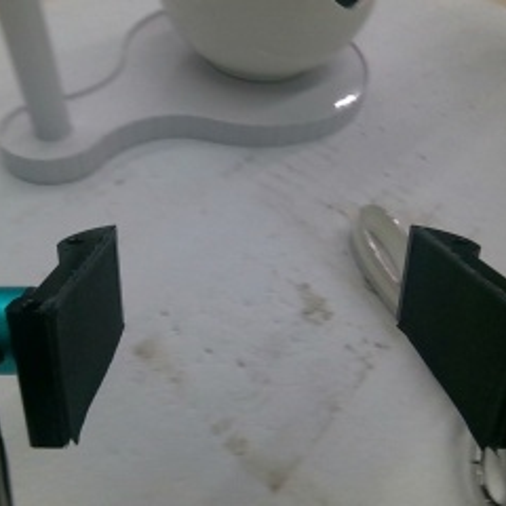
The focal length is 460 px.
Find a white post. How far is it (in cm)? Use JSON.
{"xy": [49, 123], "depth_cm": 23.8}
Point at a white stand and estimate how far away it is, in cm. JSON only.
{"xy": [163, 98], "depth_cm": 27.6}
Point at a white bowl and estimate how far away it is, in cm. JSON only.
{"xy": [266, 39], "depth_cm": 25.1}
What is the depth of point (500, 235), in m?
0.243
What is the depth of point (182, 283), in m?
0.209
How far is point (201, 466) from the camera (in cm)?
16.0
